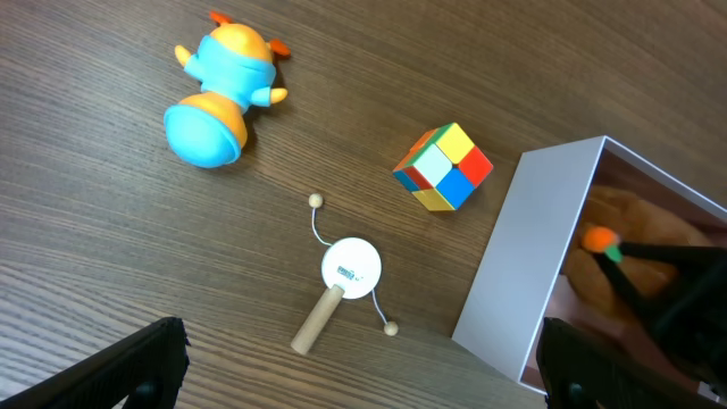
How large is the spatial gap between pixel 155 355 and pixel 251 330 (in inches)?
8.81

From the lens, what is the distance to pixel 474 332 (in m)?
0.31

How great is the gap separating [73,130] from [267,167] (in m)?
0.14

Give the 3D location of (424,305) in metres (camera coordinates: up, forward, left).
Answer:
(-0.089, 0.329, -0.054)

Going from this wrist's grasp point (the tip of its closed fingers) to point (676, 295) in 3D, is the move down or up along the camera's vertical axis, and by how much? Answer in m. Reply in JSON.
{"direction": "down", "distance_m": 0.022}

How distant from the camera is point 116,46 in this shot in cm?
26.9

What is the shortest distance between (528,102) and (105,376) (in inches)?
15.16

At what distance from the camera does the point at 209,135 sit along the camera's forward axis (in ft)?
0.79

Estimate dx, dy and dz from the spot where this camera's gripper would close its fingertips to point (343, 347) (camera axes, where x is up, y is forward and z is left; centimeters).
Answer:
(-8.6, 21.5, 1.6)

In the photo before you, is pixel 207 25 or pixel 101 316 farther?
pixel 207 25

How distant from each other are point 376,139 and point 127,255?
0.21 metres

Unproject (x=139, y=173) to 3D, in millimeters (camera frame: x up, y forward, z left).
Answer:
(24, 272, 167)

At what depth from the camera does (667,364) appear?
318mm

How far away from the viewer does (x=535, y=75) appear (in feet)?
1.20

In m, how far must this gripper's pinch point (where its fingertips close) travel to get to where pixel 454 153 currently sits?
0.21

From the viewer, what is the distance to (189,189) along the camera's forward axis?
281mm

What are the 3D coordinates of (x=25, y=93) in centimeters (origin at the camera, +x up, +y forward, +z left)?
(7.8, 25.5, 23.6)

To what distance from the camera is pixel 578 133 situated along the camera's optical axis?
37.7cm

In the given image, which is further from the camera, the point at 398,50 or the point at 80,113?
the point at 398,50

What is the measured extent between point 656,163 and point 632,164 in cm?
16.6

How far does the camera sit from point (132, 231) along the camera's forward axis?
27.0 cm

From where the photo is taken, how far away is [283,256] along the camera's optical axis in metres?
0.30

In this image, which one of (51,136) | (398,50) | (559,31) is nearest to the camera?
(51,136)

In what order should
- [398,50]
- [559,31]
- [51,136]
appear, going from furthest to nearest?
[559,31] > [398,50] > [51,136]

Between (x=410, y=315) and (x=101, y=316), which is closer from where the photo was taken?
(x=101, y=316)

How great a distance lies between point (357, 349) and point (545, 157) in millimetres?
231

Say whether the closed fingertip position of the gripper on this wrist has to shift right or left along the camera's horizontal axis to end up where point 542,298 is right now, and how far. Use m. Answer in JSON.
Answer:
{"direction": "right", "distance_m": 0.127}
